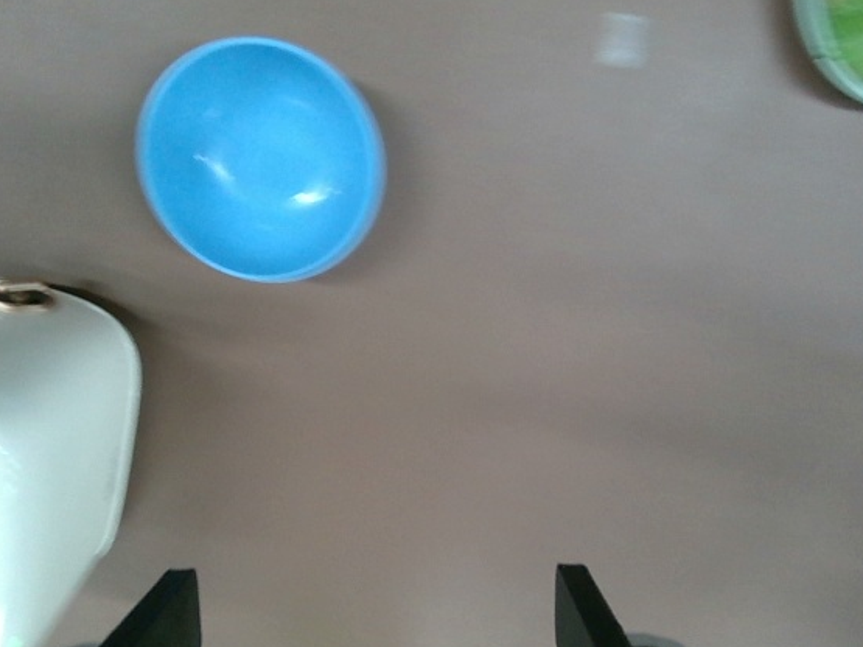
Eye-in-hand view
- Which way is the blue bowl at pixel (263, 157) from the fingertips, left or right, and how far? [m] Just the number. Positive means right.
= -0.090
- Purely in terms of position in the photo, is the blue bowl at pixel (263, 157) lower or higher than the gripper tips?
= higher
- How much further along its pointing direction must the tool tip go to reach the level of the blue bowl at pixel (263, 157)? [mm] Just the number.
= 239
